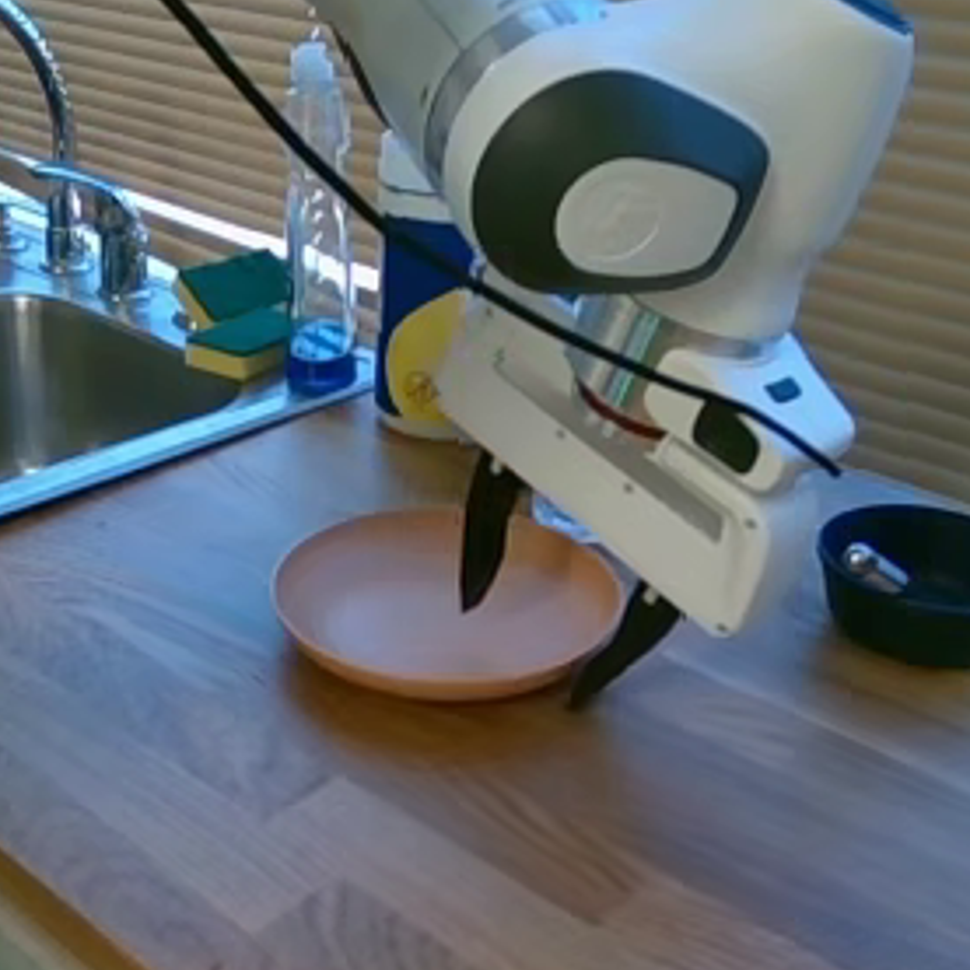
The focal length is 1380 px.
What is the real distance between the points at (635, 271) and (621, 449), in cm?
13.3
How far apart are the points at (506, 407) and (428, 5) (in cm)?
19.5
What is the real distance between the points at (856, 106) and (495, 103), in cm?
13.1
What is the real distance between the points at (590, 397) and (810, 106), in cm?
15.3
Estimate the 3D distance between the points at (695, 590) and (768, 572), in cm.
4.0
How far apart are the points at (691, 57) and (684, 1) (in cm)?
2.3
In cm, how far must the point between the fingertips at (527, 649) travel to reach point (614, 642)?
6.9
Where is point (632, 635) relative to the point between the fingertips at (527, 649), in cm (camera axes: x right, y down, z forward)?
4.0, -0.7, -6.9
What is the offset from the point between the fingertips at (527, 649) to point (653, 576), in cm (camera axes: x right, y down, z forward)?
4.4, -3.4, -9.8
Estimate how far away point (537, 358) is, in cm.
63.0
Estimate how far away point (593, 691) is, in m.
0.676
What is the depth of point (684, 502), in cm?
59.7
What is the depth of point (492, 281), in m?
0.654
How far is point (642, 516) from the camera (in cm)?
61.2
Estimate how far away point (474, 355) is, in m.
0.657
